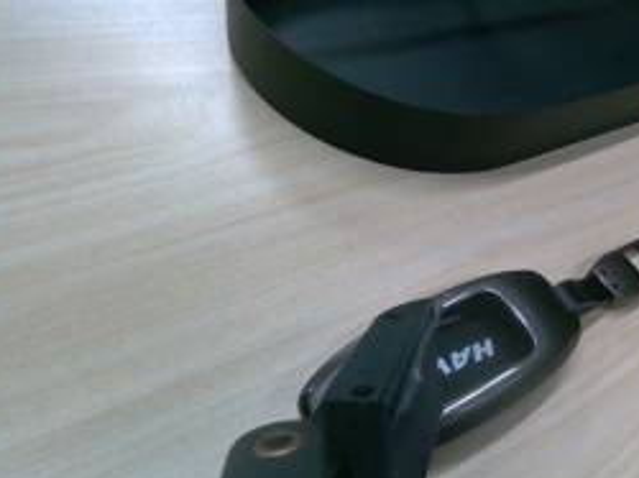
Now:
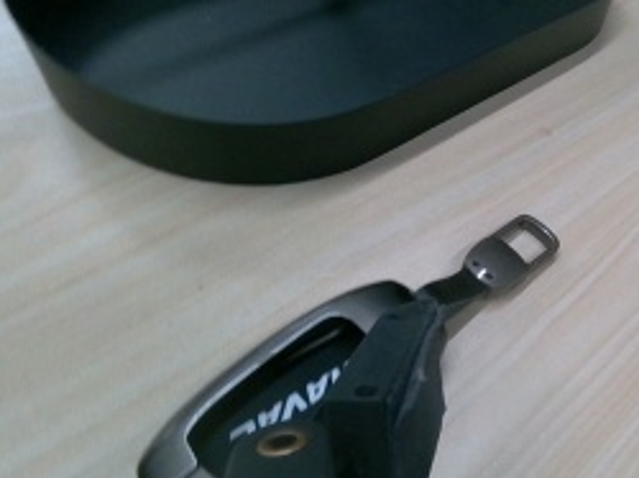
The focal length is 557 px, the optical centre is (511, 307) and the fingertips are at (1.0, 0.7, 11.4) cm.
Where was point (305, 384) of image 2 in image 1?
[450, 352]
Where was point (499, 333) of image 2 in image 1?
[618, 341]
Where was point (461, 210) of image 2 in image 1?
[585, 225]
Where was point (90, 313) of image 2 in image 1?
[252, 252]
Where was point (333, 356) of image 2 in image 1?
[471, 331]
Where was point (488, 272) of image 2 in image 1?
[615, 282]
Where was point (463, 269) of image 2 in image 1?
[591, 275]
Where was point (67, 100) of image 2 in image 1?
[246, 64]
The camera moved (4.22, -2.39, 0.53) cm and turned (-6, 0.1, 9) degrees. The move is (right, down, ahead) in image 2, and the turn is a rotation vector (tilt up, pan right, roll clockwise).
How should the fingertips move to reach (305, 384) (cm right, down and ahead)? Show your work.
Same point in image 1: (450, 352)
Lens distortion: small
With the camera's turn undone = (450, 352) rotated by (6, -0.1, -9) degrees = (452, 303)
Shift in x = 452 - 305 = 147 px
Pixels from centre = 452 - 511 = -59 px
Depth = (focal length × move right - pixels from centre × move ahead) / shift = (557 × 4.22 - (-59) × 0.53) / 147 = (2350.54 - (-31.27)) / 147 = 2381.81 / 147 = 16.2 cm
Right of the camera = (x - centre x) × depth / focal length = (305 - 511) × 16.2 / 557 = -6.0 cm
Down from the camera = (y - centre y) × depth / focal length = (384 - 307) × 16.2 / 557 = 2.2 cm
From the fingertips = (right, down, depth) - fingertips = (-6.0, 2.2, 16.2) - (1.0, 0.7, 11.4) = (-7.0, 1.5, 4.8) cm
Would the fingertips close on that exact spot? no
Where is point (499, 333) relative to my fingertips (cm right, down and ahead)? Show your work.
Same point in image 1: (618, 341)
Lens distortion: small
With the camera's turn undone = (618, 341) rotated by (6, -0.1, -9) degrees = (616, 266)
Shift in x = 616 - 499 = 117 px
Pixels from centre = 616 - 511 = 105 px
Depth = (focal length × move right - pixels from centre × move ahead) / shift = (557 × 4.22 - 105 × 0.53) / 117 = (2350.54 - 55.65) / 117 = 2294.89 / 117 = 19.6 cm
Right of the camera = (x - centre x) × depth / focal length = (499 - 511) × 19.6 / 557 = -0.4 cm
Down from the camera = (y - centre y) × depth / focal length = (333 - 307) × 19.6 / 557 = 0.9 cm
From the fingertips = (right, down, depth) - fingertips = (-0.4, 0.9, 19.6) - (1.0, 0.7, 11.4) = (-1.4, 0.2, 8.2) cm
Would the fingertips close on that exact spot? no
